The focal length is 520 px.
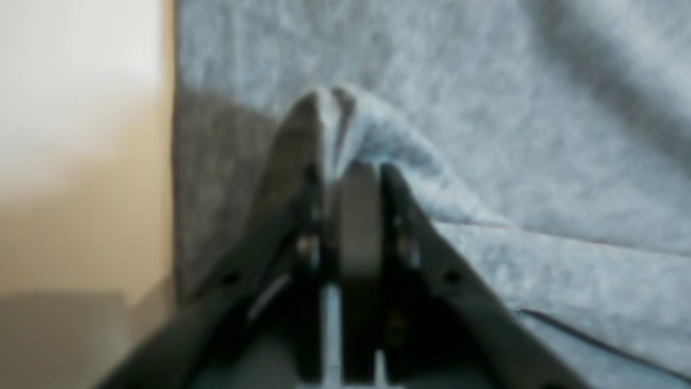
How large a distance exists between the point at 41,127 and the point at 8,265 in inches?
1.83

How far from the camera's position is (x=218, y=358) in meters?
0.071

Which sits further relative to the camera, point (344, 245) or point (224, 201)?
point (224, 201)

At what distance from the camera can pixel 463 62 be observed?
187 mm

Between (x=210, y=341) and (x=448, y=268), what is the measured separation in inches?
1.61

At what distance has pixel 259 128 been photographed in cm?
17.7

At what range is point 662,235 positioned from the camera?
0.189 m

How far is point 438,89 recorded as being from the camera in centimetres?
18.6

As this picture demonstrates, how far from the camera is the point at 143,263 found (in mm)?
171

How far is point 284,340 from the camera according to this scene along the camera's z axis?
0.094 meters

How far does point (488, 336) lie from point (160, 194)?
0.131 m

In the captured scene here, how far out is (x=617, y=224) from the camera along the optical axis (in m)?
0.188

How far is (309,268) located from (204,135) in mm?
94

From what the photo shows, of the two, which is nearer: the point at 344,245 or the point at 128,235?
the point at 344,245

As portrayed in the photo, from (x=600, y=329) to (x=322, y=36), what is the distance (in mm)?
139

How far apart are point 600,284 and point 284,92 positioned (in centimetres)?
12.7

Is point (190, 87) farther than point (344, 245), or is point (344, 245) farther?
point (190, 87)

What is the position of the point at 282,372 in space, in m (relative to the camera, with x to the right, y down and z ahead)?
(-0.012, 0.034, 0.097)

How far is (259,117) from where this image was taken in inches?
6.98

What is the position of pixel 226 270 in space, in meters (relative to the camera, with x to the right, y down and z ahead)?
(-0.020, 0.013, 0.088)

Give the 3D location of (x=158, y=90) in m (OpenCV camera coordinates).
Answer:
(-0.062, -0.034, 0.174)
